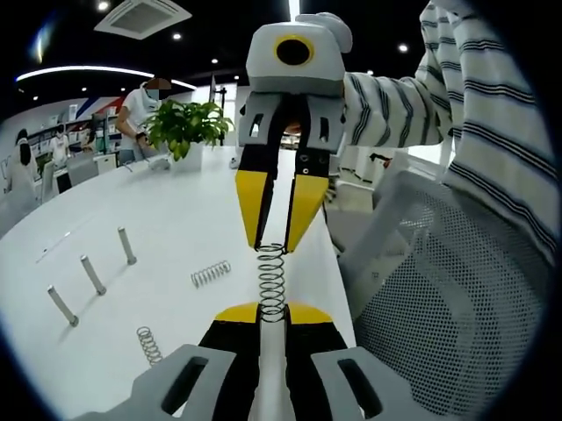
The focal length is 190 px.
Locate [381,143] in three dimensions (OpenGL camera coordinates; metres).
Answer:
(0.151, 0.108, -0.221)

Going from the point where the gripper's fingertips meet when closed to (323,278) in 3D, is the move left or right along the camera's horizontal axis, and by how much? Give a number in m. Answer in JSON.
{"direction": "right", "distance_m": 0.060}

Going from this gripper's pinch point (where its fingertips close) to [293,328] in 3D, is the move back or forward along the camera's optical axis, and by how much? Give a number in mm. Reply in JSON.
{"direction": "back", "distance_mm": 41}

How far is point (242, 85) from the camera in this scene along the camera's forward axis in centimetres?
484.4

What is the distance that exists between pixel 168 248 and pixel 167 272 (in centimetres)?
5.7

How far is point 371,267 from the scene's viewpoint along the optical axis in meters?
0.230

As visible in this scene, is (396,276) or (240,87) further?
(240,87)

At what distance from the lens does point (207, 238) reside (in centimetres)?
30.0

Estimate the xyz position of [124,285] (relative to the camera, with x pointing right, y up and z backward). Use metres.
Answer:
(-0.201, -0.088, -0.172)

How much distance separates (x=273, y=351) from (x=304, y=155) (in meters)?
0.167

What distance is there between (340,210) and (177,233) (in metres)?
1.182

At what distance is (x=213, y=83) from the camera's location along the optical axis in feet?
5.456

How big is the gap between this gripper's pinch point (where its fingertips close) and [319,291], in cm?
11.6

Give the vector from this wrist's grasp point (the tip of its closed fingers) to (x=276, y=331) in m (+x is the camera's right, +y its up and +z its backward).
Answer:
(-0.004, -0.054, -0.045)

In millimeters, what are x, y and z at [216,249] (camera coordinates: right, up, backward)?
(-93, -48, -275)

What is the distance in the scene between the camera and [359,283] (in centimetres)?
23.7

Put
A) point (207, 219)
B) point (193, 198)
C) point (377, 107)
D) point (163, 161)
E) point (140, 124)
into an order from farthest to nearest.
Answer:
point (140, 124) → point (163, 161) → point (193, 198) → point (207, 219) → point (377, 107)

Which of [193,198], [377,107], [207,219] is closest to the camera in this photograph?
[377,107]

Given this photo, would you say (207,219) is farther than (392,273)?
Yes

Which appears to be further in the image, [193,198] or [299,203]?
[193,198]

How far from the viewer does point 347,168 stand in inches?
197.68

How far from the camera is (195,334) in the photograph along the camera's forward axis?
0.144m

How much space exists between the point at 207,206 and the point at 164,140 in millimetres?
462

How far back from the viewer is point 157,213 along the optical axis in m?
0.360

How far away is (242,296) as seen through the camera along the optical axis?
0.651ft

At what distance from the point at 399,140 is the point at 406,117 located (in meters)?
0.041

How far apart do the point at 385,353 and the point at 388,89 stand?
0.328 meters
